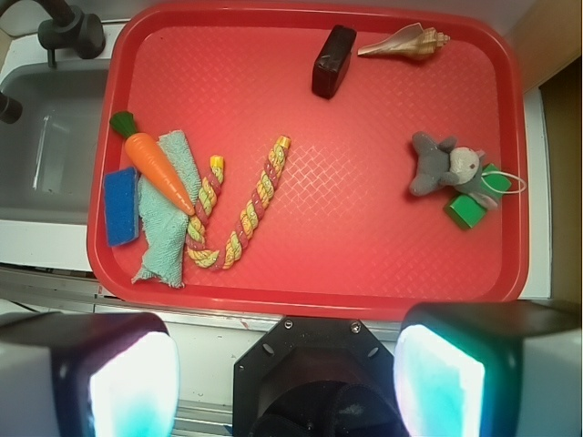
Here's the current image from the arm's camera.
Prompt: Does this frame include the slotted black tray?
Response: Nope

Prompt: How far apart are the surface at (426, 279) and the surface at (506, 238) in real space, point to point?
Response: 9.0 centimeters

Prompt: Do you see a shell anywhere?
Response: Yep

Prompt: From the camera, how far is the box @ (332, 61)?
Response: 26.3 centimeters

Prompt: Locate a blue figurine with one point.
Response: Not found

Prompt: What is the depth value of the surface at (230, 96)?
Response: 30.1 centimeters

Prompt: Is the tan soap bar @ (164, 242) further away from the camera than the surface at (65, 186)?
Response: Tan soap bar not found

